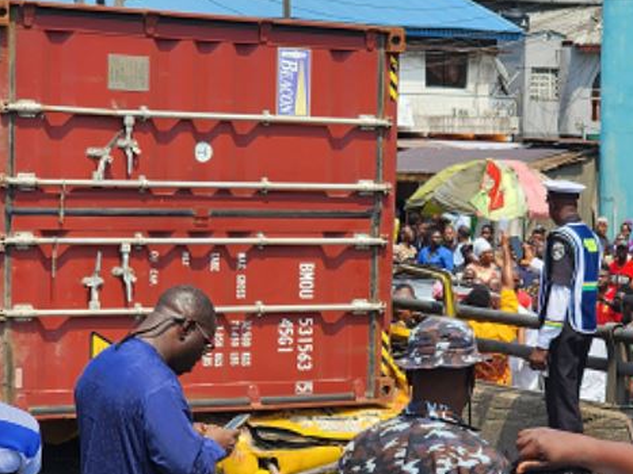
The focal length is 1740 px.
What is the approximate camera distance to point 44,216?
391 inches

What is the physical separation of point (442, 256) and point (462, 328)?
16955 millimetres

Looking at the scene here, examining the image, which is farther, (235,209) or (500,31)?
(500,31)

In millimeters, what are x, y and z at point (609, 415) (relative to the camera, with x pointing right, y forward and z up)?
(1799, 10682, -1096)

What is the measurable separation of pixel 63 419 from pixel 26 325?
63 centimetres

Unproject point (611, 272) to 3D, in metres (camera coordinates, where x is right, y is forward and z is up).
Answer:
(3.43, 20.16, -0.42)

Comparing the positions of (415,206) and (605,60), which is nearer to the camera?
(415,206)

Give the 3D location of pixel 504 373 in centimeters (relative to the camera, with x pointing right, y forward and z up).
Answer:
(139, 1282, -100)

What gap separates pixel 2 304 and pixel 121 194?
92cm

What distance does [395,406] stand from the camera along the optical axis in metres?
11.1

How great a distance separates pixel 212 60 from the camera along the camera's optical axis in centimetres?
1030

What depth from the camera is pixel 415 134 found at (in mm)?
41797

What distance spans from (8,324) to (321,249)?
6.43ft

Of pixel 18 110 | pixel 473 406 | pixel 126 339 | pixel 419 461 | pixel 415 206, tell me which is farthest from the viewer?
pixel 415 206

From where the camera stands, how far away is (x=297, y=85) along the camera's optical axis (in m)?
10.4

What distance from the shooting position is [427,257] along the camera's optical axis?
73.5 feet

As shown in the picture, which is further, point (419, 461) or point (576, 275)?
point (576, 275)

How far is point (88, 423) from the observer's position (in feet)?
19.0

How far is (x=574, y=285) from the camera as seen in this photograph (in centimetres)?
1027

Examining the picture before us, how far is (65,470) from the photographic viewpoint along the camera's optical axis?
11700 millimetres

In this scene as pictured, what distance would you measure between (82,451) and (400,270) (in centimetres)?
700

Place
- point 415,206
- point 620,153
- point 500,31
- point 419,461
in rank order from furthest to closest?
point 500,31 > point 620,153 > point 415,206 > point 419,461

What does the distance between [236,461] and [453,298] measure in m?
2.56
